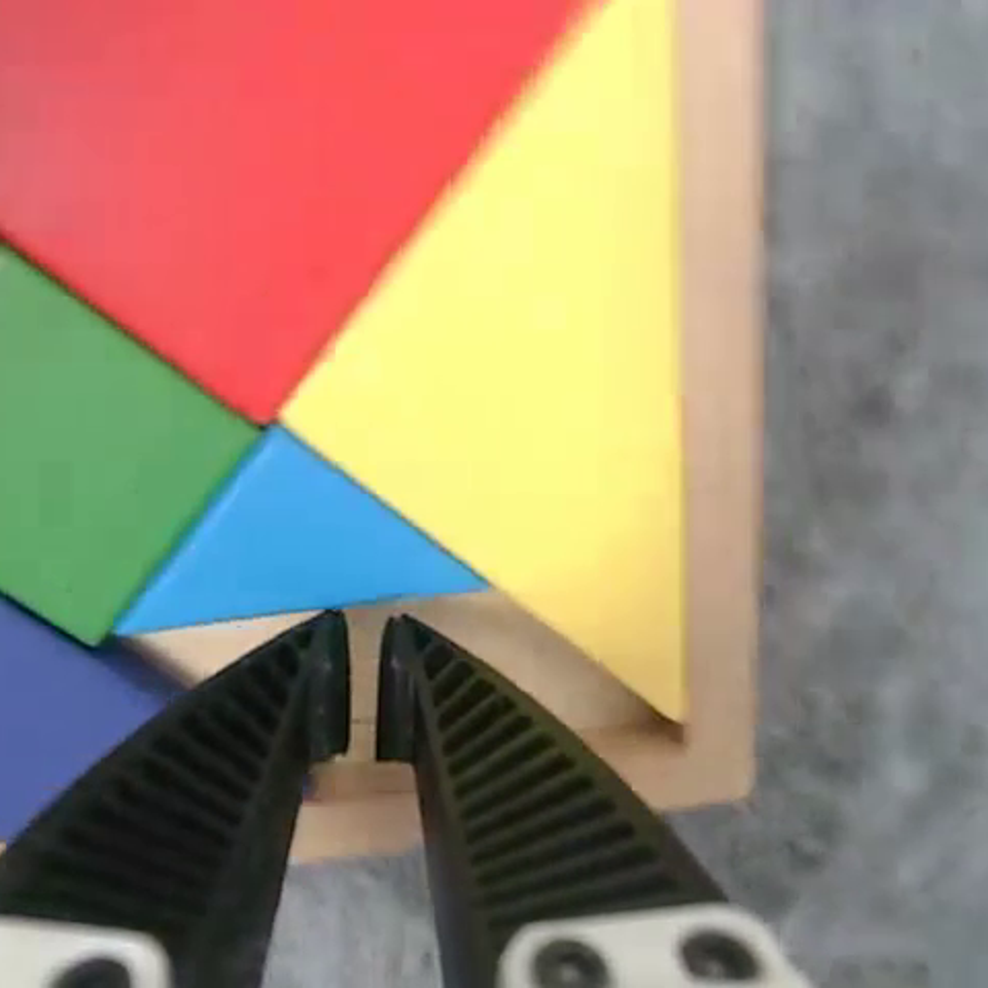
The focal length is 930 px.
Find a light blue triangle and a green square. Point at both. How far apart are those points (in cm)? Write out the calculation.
Light blue triangle: pixel (283, 540), depth ≈ 12.2 cm
Green square: pixel (54, 441), depth ≈ 11.1 cm
Gap across the image ≈ 2.9 cm
Depth gap = 12.2 - 11.1 = 1.1 cm
Distance = √(gap across the image² + depth gap²) = √(2.9² + 1.1²) = 3.1 cm
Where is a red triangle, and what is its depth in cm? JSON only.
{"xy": [198, 145], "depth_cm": 10.3}
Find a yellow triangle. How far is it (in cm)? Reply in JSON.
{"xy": [567, 412], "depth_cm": 12.0}
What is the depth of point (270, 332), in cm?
11.0
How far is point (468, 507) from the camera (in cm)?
12.3
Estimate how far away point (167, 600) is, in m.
0.122
